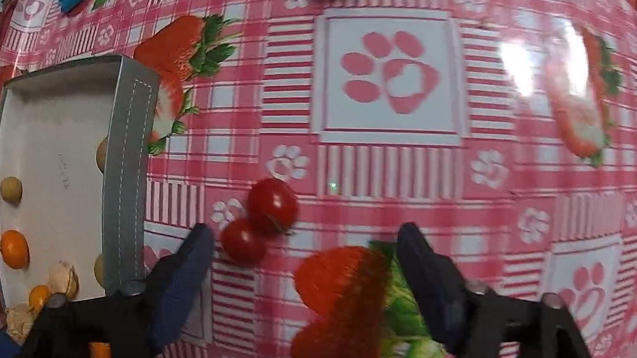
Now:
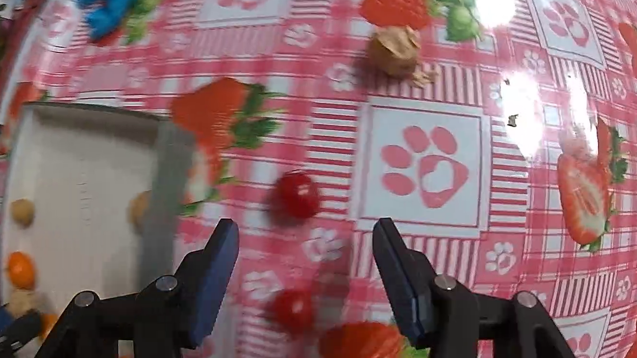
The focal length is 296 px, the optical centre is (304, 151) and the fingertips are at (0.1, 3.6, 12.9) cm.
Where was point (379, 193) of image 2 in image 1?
[342, 102]
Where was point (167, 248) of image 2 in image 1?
[136, 189]
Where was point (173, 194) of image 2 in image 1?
[137, 132]
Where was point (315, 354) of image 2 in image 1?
[292, 290]
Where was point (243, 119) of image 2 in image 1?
[202, 49]
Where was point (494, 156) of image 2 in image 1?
[467, 58]
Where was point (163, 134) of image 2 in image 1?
[126, 72]
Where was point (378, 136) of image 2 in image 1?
[336, 45]
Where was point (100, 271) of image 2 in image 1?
[81, 232]
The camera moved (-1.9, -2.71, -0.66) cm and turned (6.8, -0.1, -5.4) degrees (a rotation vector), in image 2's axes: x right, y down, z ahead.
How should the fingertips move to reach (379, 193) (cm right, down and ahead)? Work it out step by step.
Same point in image 1: (342, 102)
Lens distortion: small
With the camera's turn undone = (342, 102) rotated by (-6.8, 0.1, 5.4) degrees = (345, 141)
Parallax in y = 141 - 193 = -52 px
Pixels from centre = 141 - 151 = -10 px
Depth = (focal length · move down - pixels from centre · move ahead) / parallax = (296 · (-2.71) - (-10) · (-0.66)) / (-52) = (-802.16 - 6.6) / (-52) = -808.76 / (-52) = 15.6 cm
Right of the camera ≈ 4.1 cm
Down from the camera ≈ 2.3 cm
From the fingertips = (right, down, depth) - fingertips = (4.1, 2.3, 15.6) - (0.1, 3.6, 12.9) = (4.0, -1.3, 2.7) cm
Is that point where the fingertips would close? no
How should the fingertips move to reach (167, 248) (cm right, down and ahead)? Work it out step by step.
Same point in image 1: (136, 189)
Lens distortion: too large to triangulate
Depth by eye ≈ 15.5 cm
Right of the camera ≈ -8.1 cm
Down from the camera ≈ 5.7 cm
From the fingertips = (right, down, depth) - fingertips = (-8.1, 5.7, 15.5) - (0.1, 3.6, 12.9) = (-8.2, 2.1, 2.6) cm
Is that point where the fingertips would close? no
